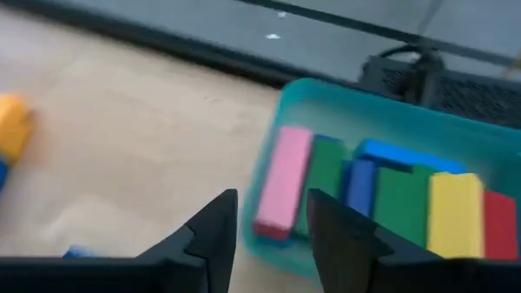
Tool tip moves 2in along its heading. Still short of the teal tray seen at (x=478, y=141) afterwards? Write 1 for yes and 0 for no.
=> 1
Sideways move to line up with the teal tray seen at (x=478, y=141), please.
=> right by 6.1in
